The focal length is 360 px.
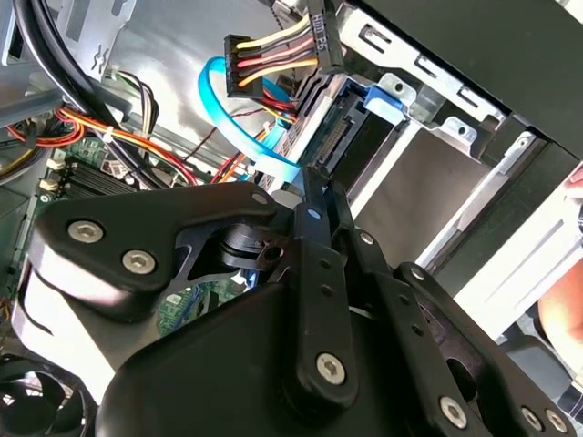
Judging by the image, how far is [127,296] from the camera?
0.217ft

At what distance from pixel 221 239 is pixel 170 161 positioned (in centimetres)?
14.0

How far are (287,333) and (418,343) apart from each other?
0.029m

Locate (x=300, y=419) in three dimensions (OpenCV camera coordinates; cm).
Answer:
(0.2, 3.4, 6.1)

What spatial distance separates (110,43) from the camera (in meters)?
0.222

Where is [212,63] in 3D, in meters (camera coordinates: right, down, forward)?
(-0.037, -0.072, 0.169)

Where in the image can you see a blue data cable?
[213,96]

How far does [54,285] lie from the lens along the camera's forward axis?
6.8 centimetres

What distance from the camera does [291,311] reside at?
0.257ft

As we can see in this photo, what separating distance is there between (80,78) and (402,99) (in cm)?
16.6

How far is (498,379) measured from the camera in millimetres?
84

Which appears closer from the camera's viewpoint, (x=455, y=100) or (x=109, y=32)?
(x=455, y=100)

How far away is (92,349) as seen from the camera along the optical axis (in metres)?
0.064

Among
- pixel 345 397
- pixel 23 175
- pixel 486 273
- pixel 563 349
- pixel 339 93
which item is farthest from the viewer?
pixel 563 349

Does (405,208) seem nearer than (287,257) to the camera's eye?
No

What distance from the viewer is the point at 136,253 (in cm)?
7.2

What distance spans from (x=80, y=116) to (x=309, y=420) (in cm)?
20.8

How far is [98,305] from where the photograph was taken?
6.8 centimetres

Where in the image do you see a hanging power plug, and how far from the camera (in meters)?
(245, 63), 0.142 meters
